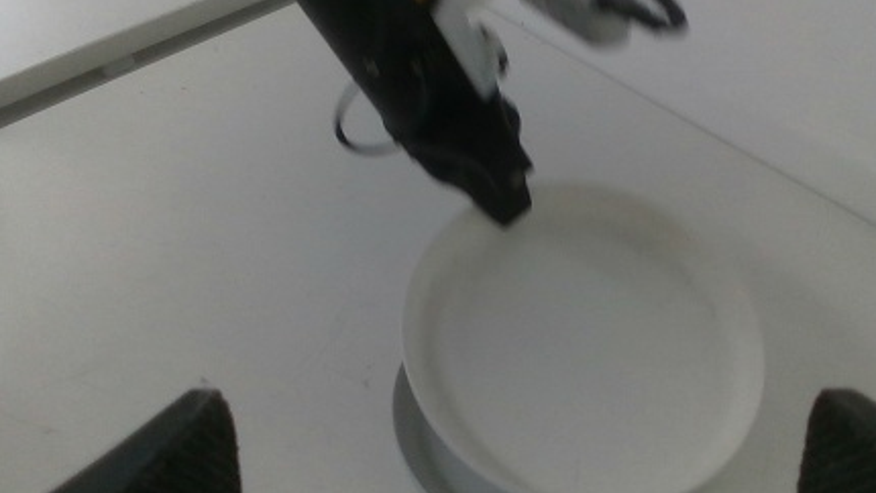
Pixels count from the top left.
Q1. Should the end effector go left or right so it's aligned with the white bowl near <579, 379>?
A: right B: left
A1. A

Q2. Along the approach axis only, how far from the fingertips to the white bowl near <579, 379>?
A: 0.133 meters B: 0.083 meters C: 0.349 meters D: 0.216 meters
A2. C

